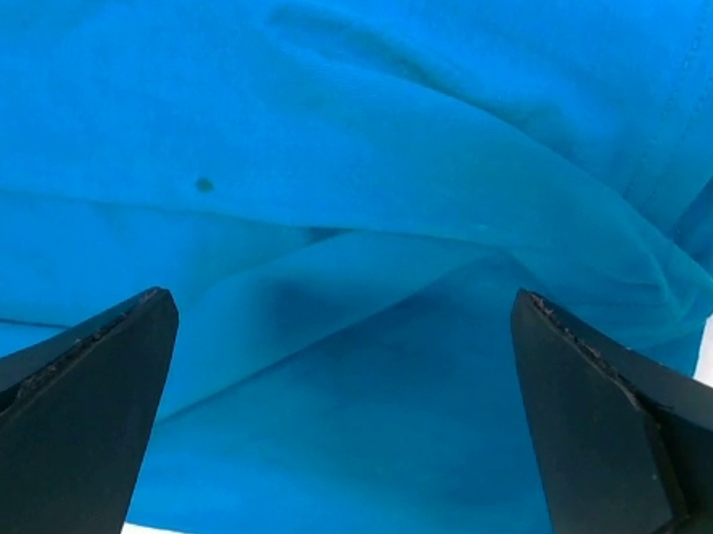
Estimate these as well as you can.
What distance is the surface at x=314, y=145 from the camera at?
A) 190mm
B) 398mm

A

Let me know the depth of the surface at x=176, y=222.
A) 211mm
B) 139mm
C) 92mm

A

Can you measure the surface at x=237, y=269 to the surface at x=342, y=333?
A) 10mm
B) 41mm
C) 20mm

B

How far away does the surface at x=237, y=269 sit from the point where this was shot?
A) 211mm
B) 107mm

A

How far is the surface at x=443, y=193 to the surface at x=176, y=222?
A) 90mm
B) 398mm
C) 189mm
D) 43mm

A

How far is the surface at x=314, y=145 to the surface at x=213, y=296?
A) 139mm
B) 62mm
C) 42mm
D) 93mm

B

